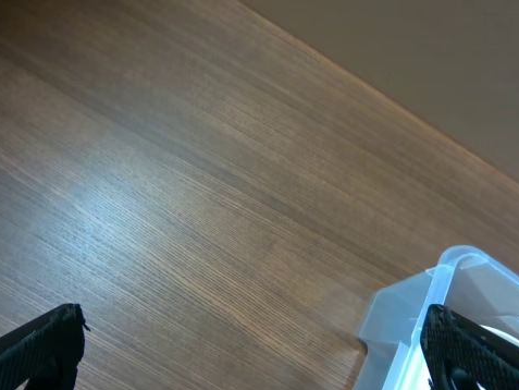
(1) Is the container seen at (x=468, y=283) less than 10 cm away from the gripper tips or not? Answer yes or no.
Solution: no
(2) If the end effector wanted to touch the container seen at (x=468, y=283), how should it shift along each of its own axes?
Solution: 18.5 cm right / 13.0 cm down / 17.1 cm forward
